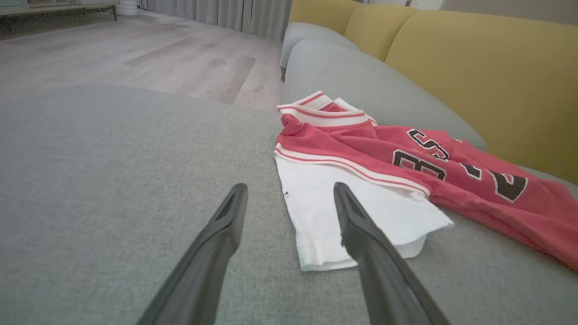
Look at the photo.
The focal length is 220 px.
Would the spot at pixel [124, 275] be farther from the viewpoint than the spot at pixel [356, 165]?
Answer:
no
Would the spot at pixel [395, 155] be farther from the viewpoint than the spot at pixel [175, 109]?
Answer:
no
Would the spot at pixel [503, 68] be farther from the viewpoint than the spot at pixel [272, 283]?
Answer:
yes
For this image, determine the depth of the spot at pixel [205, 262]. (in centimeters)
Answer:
6.6 cm
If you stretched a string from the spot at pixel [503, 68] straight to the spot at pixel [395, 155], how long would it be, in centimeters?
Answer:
73.5 cm
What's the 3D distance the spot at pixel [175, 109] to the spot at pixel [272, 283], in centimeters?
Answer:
25.3 cm
